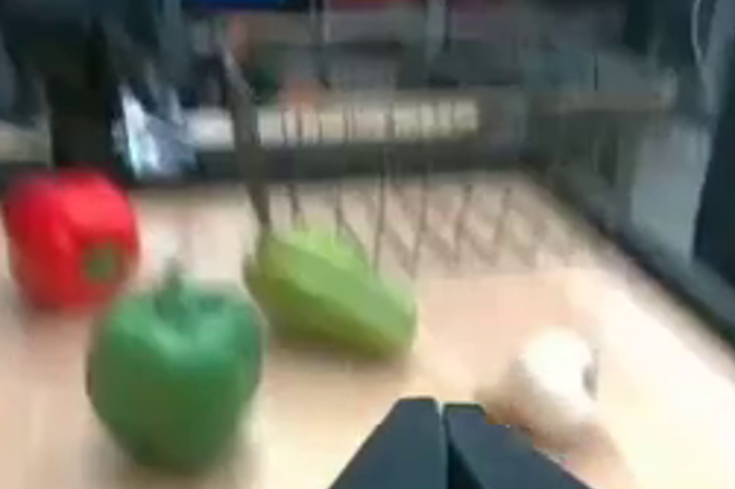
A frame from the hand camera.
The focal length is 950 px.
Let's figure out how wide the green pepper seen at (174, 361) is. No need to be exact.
7 cm.

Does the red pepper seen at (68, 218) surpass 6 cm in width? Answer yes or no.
Yes.

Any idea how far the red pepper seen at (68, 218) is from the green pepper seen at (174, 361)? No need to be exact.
18 cm.

